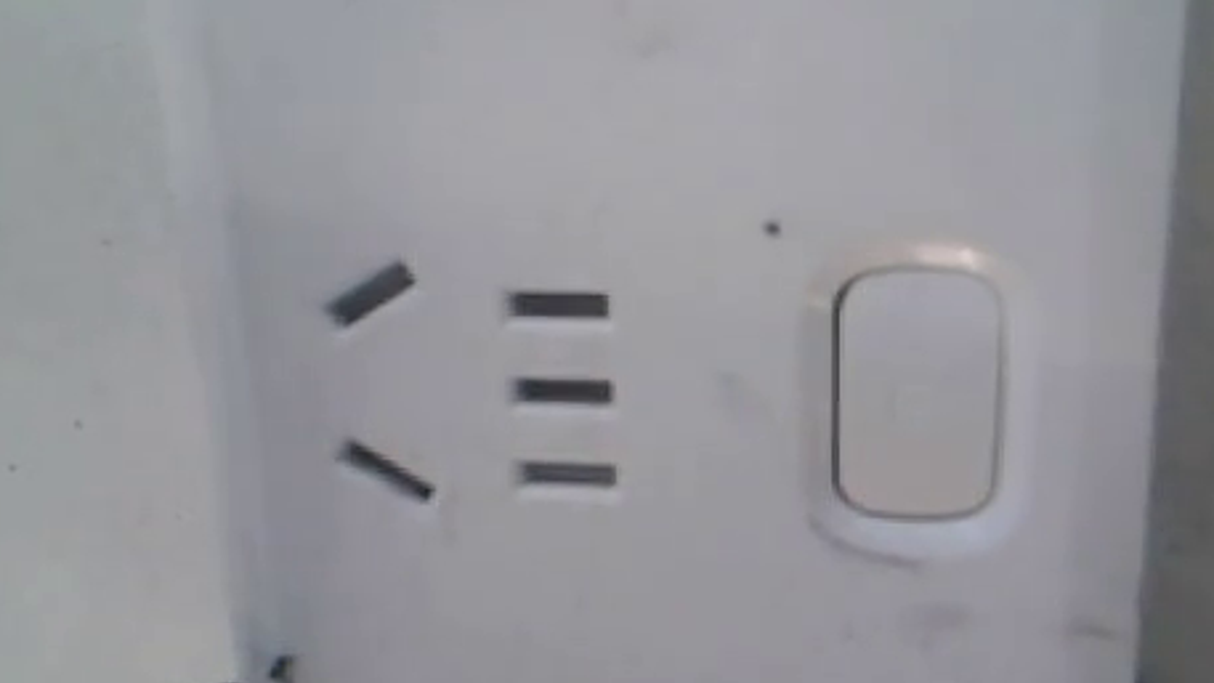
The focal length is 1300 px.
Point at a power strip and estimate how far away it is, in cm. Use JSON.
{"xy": [678, 219], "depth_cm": 7.7}
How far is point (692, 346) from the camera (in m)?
0.08
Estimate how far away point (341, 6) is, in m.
0.08
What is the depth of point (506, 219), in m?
0.08
